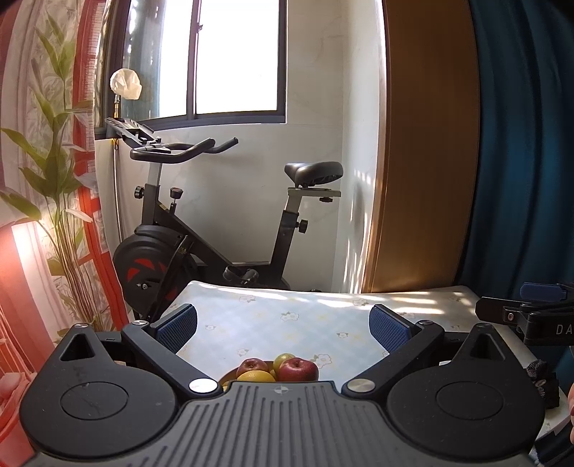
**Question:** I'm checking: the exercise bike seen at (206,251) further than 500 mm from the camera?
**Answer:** Yes

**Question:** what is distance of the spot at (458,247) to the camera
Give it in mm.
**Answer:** 713 mm

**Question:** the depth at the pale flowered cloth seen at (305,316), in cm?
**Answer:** 64.2 cm

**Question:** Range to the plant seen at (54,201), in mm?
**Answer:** 516 mm

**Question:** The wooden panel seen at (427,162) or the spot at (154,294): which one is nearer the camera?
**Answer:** The wooden panel seen at (427,162)

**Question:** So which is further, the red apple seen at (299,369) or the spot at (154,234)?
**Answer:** The spot at (154,234)

